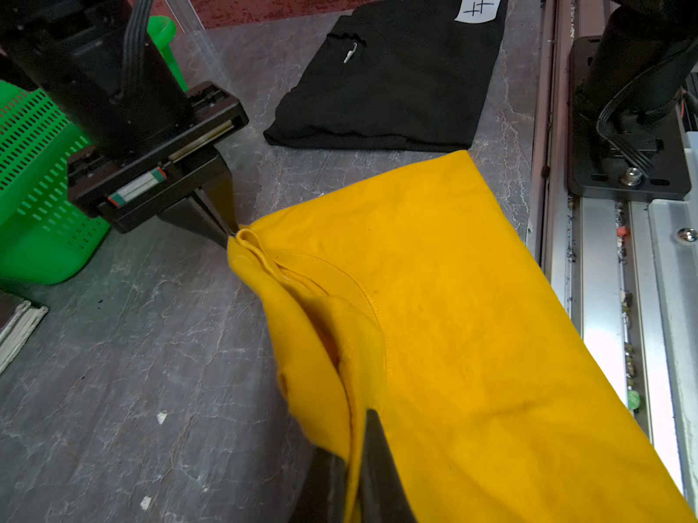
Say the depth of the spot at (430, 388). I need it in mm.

176

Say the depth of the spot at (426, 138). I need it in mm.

286

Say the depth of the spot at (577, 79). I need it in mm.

276

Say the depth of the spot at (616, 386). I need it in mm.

168

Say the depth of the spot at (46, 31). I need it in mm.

119

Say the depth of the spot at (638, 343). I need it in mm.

176

